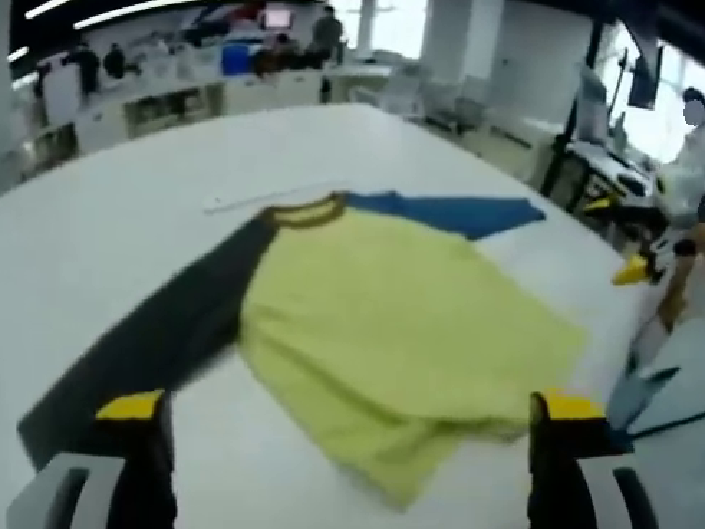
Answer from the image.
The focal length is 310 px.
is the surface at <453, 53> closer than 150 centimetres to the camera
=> No
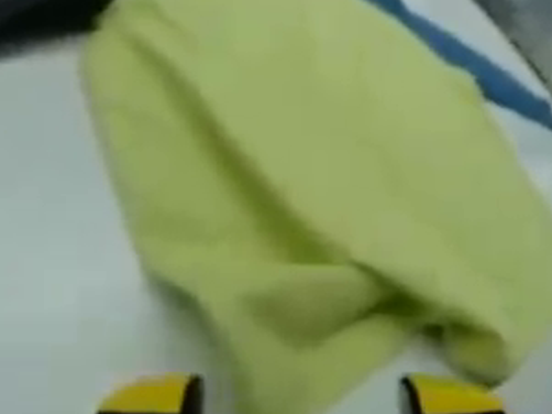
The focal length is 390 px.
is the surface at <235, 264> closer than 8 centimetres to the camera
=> No
